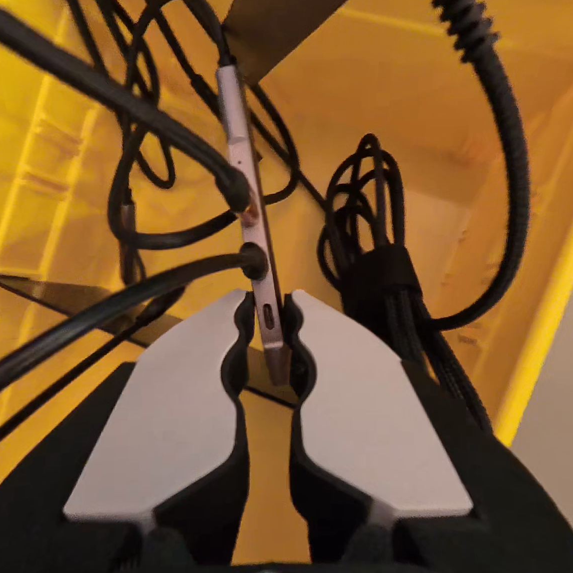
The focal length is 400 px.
- camera-to-surface at <325, 506> distance: 0.068m
- distance camera to the surface at <380, 297>: 0.139m
- camera range to the surface at <114, 122>: 0.214m
